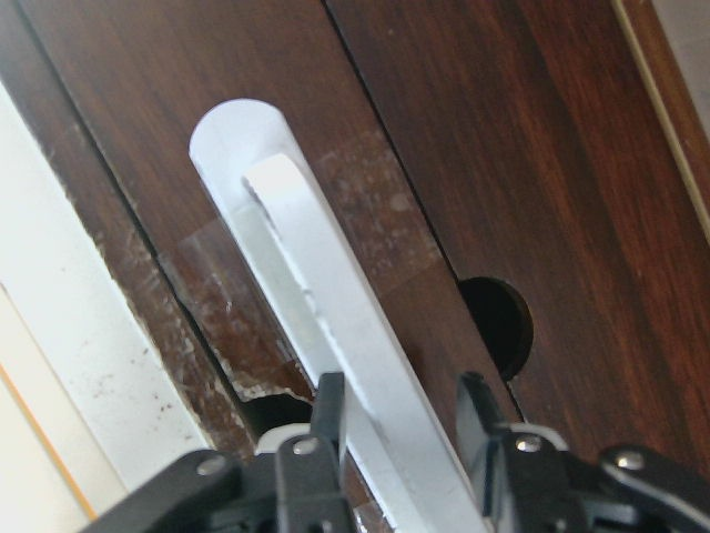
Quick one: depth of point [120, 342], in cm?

About 15.4 cm.

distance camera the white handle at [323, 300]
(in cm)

About 12.7 cm.

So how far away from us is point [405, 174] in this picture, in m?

About 0.169 m.

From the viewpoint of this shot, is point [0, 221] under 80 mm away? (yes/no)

No.

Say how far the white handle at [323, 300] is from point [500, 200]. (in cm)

About 8.1 cm.

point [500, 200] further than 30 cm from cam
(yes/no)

No.

